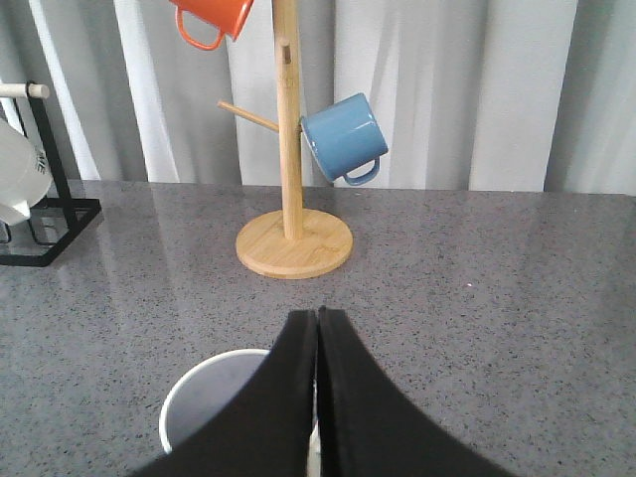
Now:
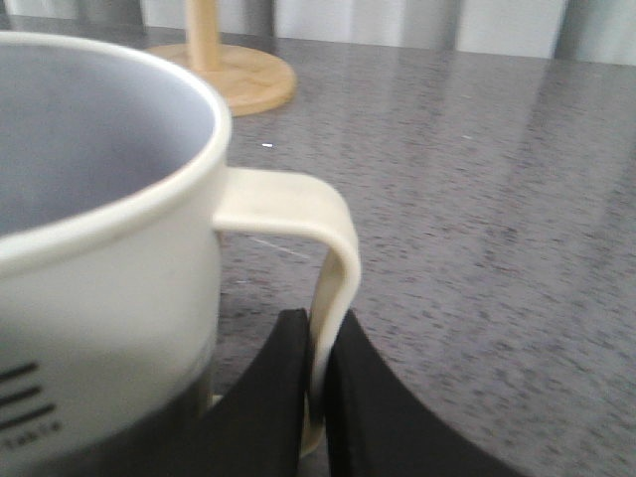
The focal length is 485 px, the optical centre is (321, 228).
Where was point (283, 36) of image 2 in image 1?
[340, 185]
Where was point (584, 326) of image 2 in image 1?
[523, 434]
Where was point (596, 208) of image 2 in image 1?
[547, 345]
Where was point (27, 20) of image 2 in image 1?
[160, 188]
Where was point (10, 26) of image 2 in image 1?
[153, 194]
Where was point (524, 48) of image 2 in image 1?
[520, 185]
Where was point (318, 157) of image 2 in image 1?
[371, 310]
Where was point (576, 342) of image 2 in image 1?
[516, 444]
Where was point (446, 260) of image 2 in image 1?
[449, 391]
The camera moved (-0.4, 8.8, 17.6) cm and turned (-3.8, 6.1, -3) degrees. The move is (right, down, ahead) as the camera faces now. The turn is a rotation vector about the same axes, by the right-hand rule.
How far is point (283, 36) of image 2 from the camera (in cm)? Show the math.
Match in image 1: (340, 185)
Lens distortion: small
Without the rotation = (340, 185) rotated by (3.8, -6.1, 3) degrees = (291, 152)
Shift in y = 152 − 36 = 116 px
Pixels from centre = 152 − 228 = -76 px
Depth = (focal length × move down − pixels from centre × move ahead) / shift = (485 × 8.8 − (-76) × 17.6) / 116 = (4268 − (-1337.6)) / 116 = 5605.6 / 116 = 48.3 cm
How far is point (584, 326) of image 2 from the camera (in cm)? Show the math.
Match in image 1: (523, 434)
Lens distortion: small
Without the rotation = (523, 434) rotated by (3.8, -6.1, 3) degrees = (451, 399)
Shift in x = 451 − 584 = -133 px
Pixels from centre = 451 − 321 = 130 px
Depth = (focal length × move right − pixels from centre × move ahead) / shift = (485 × (-0.4) − 130 × 17.6) / (-133) = (-194 − 2288) / (-133) = -2482 / (-133) = 18.7 cm
